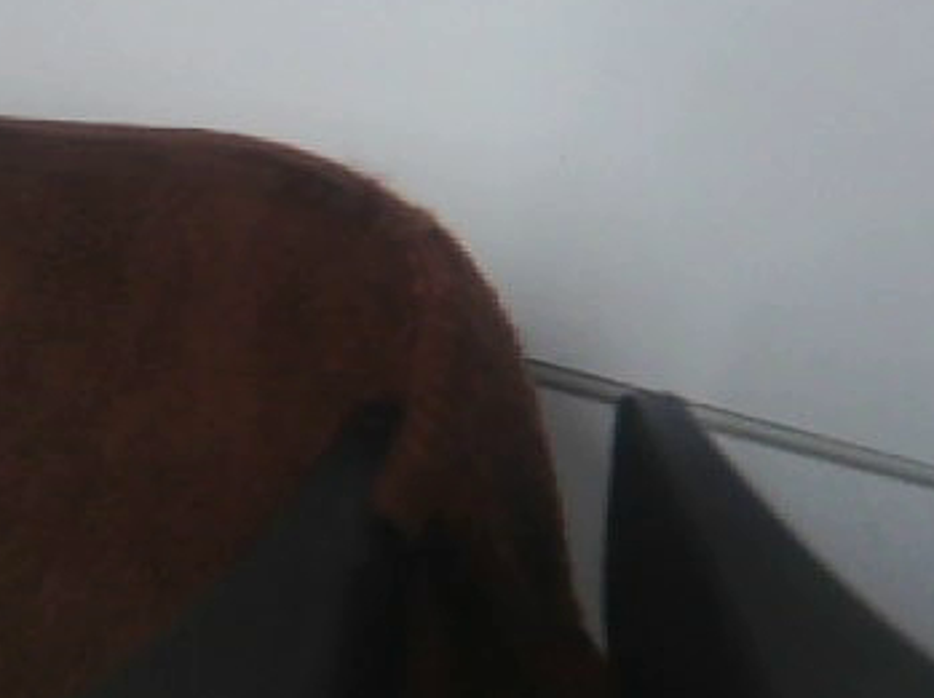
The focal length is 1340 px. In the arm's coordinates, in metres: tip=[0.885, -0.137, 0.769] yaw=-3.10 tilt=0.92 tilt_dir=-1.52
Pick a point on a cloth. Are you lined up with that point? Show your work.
Cloth: pixel (6, 439)
Spot straight below the gripper: (514, 648)
Error right in the image ≈ -0.074 m
Error up in the image ≈ 0.032 m
Image right, in the arm's axes = (cos(yaw), sin(yaw)) = (cos(-3.10), sin(-3.10)) = (-0.999, -0.042)
Image up, in the arm's axes = (-sin(yaw), cos(yaw)) = (0.042, -0.999)
Move = error right · image right + error up · image up = -0.074 · (-0.999, -0.042) + 0.032 · (0.042, -0.999) = (0.075, -0.029) m
New position = tip + move = (0.885, -0.137) + (0.075, -0.029) = (0.960, -0.166) m
Length of the move = √(0.075² + (-0.029)²) = 0.080 m
Lined up (within 0.02 m)? 0.080 ≥ 0.02, so no
